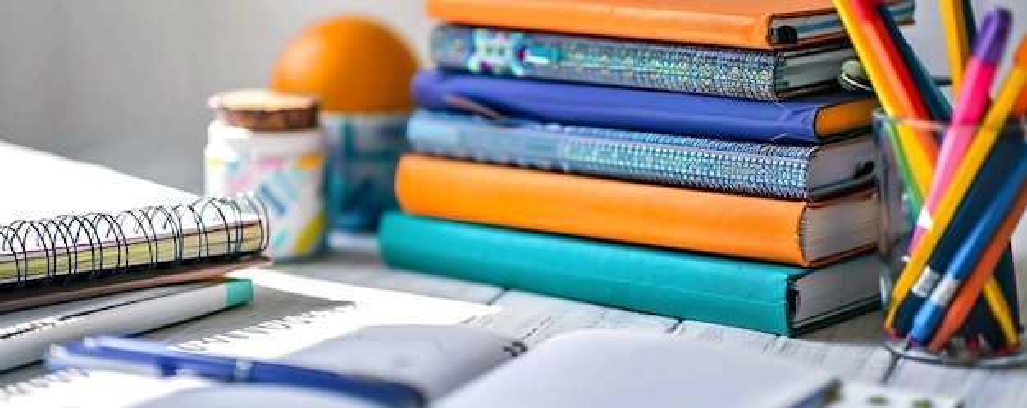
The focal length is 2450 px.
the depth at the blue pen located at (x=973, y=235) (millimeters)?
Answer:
998 mm
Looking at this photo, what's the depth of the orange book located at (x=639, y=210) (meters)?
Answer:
1.127 m
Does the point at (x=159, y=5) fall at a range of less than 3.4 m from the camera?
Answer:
yes
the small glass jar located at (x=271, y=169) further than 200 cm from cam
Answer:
no
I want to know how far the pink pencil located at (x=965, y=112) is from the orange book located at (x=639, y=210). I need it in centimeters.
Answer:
19.1 cm
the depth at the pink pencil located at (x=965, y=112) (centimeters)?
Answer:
98.8 cm
